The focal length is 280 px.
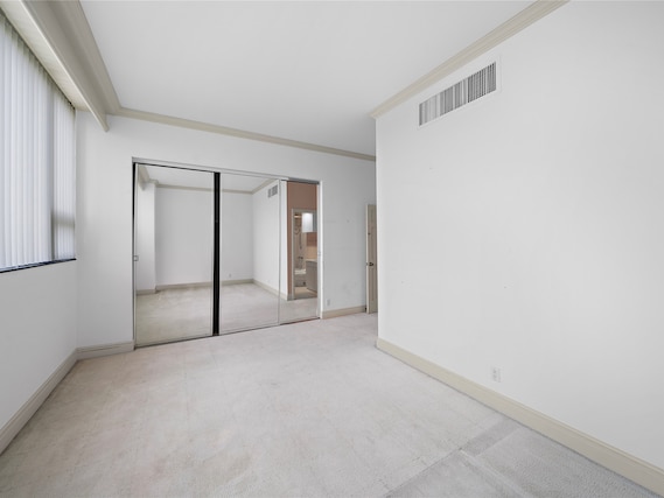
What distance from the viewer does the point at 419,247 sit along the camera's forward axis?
2994 mm

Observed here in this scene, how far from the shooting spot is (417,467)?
1.68 m

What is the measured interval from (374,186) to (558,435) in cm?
428

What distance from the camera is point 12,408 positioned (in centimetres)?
178

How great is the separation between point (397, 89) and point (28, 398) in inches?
169

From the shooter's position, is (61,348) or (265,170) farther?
(265,170)

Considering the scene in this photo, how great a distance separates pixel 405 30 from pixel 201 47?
1682mm

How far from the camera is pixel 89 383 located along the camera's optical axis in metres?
2.54

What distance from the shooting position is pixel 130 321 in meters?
3.27

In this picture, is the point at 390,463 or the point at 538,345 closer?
the point at 390,463

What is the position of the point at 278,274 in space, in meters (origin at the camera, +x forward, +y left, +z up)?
(4.91, 0.98, -0.45)

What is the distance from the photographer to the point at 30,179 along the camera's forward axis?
208 centimetres

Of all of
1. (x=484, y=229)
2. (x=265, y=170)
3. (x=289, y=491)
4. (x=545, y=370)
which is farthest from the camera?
(x=265, y=170)

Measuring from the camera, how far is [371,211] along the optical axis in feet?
17.3

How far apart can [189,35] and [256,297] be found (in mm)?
3770

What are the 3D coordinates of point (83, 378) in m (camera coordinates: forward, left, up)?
(2.62, 2.47, -1.28)

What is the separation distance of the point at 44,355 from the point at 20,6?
8.40 feet

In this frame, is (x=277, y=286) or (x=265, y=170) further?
(x=277, y=286)

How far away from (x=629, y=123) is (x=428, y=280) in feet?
5.74

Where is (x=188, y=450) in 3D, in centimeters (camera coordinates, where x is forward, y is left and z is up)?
(174, 93, -130)

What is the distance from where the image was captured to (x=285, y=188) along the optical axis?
4.78 meters

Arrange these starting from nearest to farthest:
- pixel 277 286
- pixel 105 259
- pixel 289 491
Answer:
1. pixel 289 491
2. pixel 105 259
3. pixel 277 286

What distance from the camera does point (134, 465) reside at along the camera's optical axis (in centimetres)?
160
